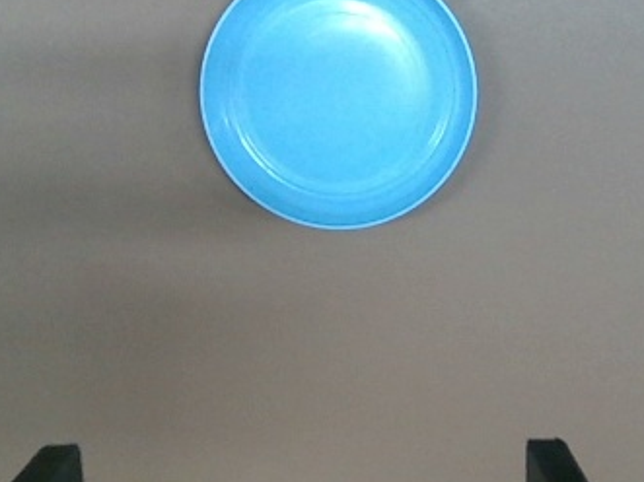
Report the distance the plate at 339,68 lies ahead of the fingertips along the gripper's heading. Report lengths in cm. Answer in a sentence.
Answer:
Looking down the gripper's axis, the fingertips are behind the plate at 339,68 by 39.4 cm.
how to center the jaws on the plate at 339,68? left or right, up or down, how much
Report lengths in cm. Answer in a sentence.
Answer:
The end effector points straight at the plate at 339,68 after shifting 0.3 cm to the right and 9.5 cm up.
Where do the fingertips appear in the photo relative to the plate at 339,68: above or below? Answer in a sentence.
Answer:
The fingertips appear below the plate at 339,68 in the photo.
